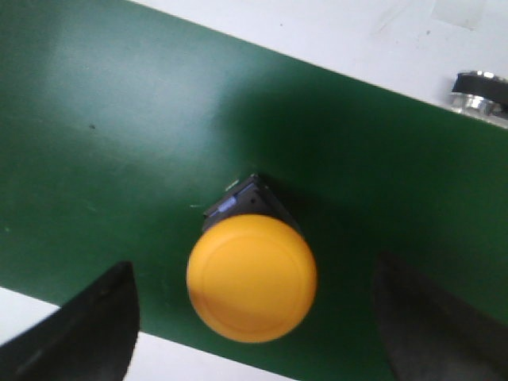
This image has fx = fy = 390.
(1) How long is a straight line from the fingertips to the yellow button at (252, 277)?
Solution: 0.7 centimeters
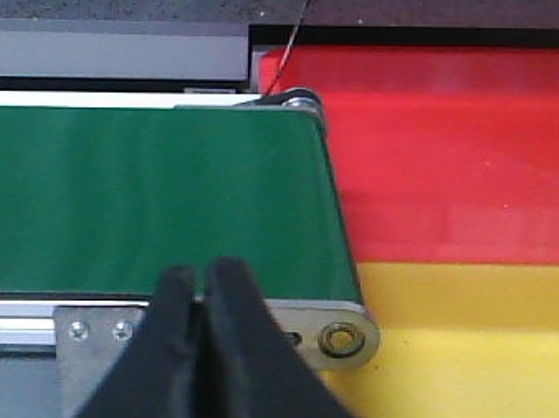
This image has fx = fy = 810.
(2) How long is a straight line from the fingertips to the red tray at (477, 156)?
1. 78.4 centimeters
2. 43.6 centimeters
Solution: 2.
